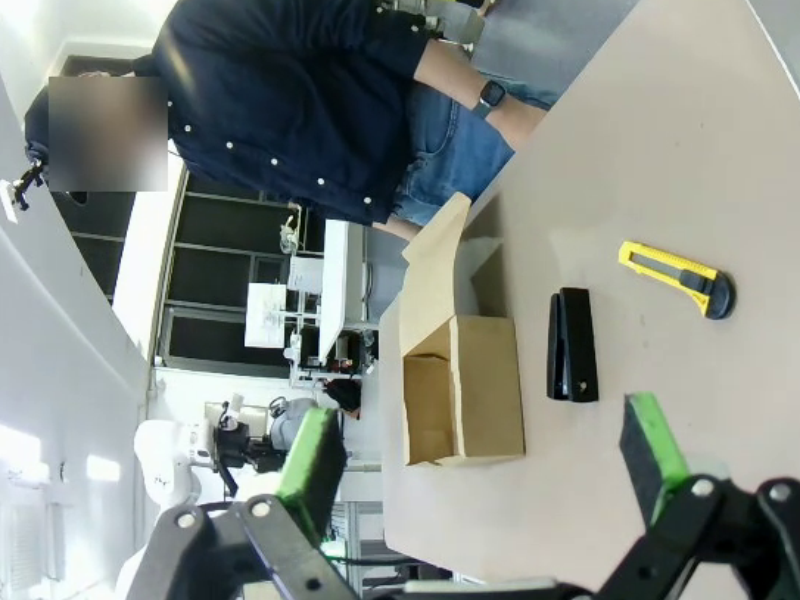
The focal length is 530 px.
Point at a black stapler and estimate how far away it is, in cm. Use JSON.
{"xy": [572, 366], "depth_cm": 52.1}
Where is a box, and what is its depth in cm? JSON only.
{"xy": [461, 367], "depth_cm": 64.3}
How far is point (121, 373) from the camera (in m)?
4.318
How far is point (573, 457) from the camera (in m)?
0.542
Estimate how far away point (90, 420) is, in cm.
342.0
